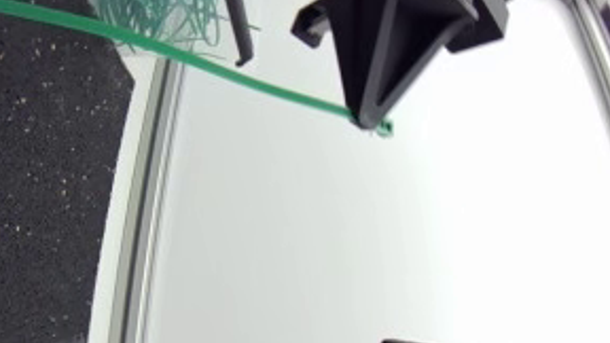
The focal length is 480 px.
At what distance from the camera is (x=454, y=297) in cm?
59.0

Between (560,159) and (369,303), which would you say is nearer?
(369,303)

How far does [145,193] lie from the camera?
628 millimetres

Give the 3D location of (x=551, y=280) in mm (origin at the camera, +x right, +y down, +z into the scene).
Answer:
(345, 138, 591)

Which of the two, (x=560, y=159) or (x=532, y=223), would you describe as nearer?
(x=532, y=223)

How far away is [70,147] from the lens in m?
0.44

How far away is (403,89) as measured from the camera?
8.27 inches

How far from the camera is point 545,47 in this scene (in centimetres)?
77.2

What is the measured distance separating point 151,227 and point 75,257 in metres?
0.17

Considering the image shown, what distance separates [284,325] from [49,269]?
11.99 inches

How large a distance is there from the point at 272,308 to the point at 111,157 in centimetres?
27.4

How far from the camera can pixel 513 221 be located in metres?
0.63

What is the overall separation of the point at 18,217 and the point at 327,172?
0.43 metres

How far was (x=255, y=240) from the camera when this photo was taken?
0.64m

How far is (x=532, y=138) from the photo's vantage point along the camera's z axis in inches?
27.14

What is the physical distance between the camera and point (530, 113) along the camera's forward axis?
2.330 ft

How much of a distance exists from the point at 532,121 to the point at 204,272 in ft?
1.80

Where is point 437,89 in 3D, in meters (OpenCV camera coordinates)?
(0.209, -0.130, 0.734)

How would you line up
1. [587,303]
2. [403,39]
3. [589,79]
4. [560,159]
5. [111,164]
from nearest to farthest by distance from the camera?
[403,39] < [111,164] < [587,303] < [560,159] < [589,79]

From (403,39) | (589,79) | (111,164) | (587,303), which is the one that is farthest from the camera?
(589,79)

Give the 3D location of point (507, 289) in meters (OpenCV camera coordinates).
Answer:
(0.274, 0.148, 0.590)

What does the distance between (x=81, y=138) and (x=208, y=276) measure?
0.26 m

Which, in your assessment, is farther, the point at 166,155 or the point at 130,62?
the point at 166,155
